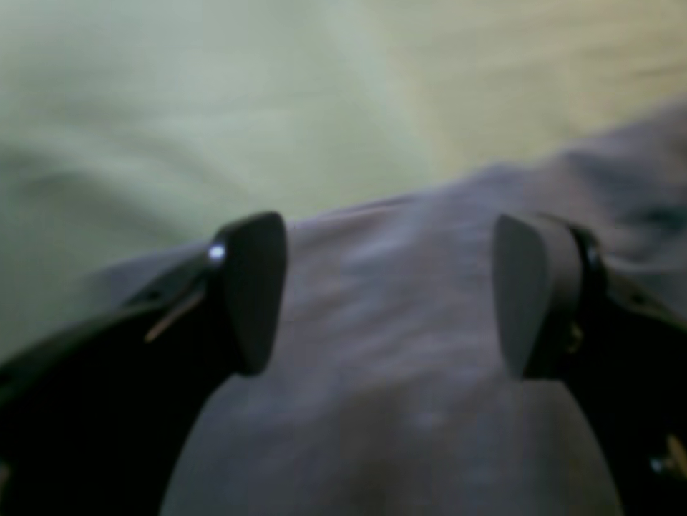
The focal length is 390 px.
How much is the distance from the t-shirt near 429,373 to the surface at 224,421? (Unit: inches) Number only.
3.9
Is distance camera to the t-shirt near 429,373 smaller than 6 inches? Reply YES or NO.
NO
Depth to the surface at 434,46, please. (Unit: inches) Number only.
9.5
